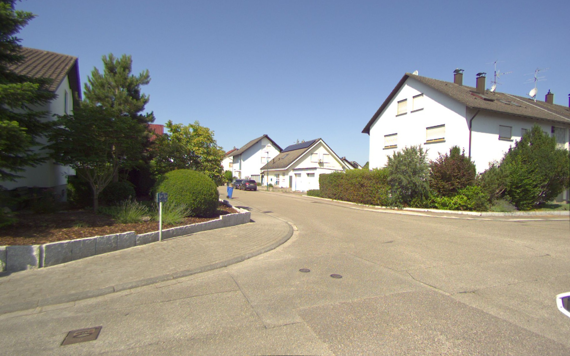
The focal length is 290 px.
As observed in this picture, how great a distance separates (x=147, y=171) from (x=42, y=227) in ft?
31.9

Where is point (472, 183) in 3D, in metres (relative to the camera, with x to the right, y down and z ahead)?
(10.65, 0.20, 16.83)

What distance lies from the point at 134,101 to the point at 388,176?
13.5 meters

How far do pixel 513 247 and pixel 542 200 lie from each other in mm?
19612

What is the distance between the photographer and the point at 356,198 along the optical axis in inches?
778

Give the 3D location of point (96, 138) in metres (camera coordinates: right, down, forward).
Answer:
(-6.33, -1.34, 9.68)

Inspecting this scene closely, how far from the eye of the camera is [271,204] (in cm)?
1749

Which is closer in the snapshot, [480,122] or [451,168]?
[451,168]

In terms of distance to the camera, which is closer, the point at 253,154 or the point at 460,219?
the point at 460,219

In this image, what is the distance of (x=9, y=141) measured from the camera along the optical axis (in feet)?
19.1

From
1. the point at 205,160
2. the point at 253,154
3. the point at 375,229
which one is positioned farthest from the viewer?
the point at 253,154

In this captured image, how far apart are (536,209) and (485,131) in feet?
19.0

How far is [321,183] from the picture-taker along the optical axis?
80.9ft

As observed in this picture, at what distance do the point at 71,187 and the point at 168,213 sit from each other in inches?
209

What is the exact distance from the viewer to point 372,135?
28.4 meters

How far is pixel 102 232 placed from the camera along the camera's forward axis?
624 cm

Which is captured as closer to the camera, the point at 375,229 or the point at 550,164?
the point at 375,229

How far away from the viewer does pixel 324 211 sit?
13954 millimetres

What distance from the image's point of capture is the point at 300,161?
142ft

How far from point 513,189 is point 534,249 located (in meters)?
13.3

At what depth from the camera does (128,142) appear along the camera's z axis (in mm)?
9407

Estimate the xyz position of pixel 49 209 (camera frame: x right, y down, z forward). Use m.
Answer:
(-7.10, 0.85, 8.72)

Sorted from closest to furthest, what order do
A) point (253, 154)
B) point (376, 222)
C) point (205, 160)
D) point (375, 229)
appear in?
1. point (375, 229)
2. point (376, 222)
3. point (205, 160)
4. point (253, 154)
